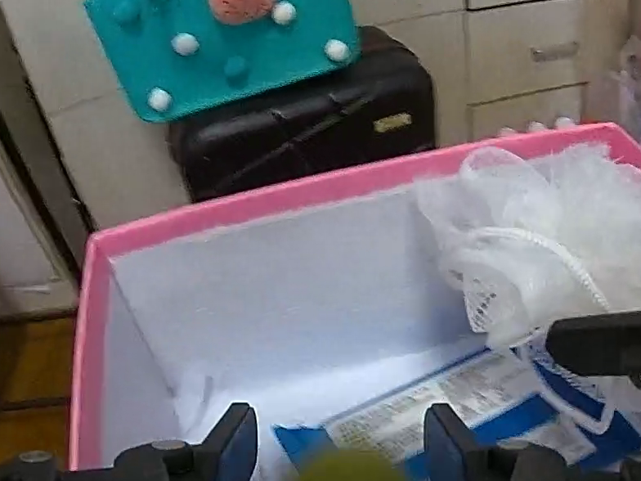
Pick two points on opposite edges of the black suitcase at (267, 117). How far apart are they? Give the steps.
Physical size ≈ 35.6 cm
Opposite edges: (167, 140), (431, 80)
Size in pixels = √((431 - 167)² + (140 - 80)²) = 271 px
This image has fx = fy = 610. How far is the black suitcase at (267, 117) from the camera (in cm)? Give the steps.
Distance from the camera = focal length × physical size / size in pixels = 610 × 35.6 / 271 = 80.1 cm
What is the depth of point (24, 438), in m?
1.058
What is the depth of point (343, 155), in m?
0.790
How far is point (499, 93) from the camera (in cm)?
105.3
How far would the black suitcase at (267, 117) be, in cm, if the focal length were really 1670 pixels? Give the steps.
Distance from the camera = focal length × physical size / size in pixels = 1670 × 35.6 / 271 = 219.4 cm
